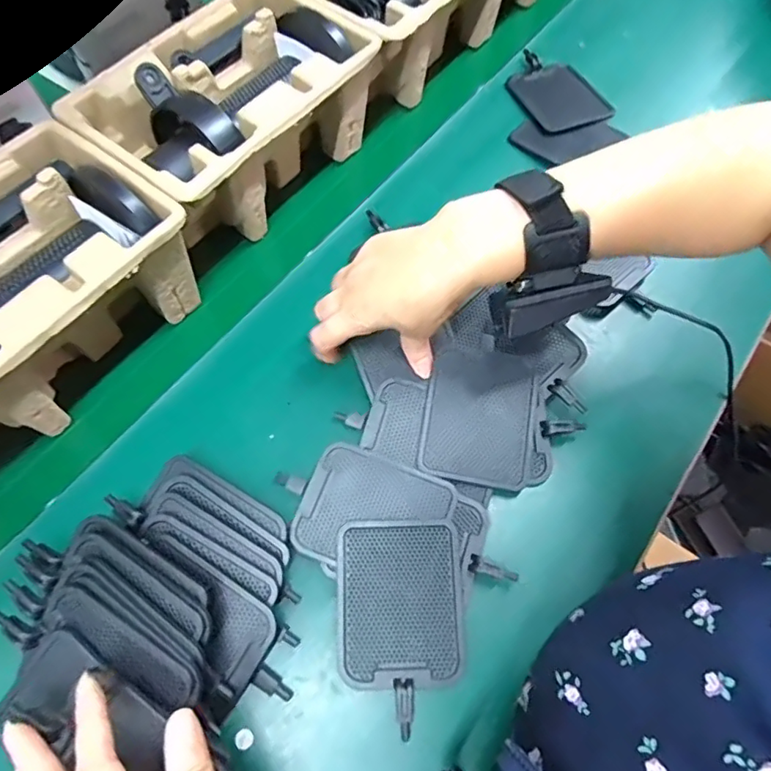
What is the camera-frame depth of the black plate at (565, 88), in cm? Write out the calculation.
Edges: (524, 49), (599, 122)
True span parallel to the image plane ≈ 11.1 cm
Apparent span = √((599 - 524)² + (122 - 49)²) = 105 px
Focal length ≈ 540 px
Depth = focal length · true span / apparent span = 540 · 11.1 / 105 = 57.1 cm
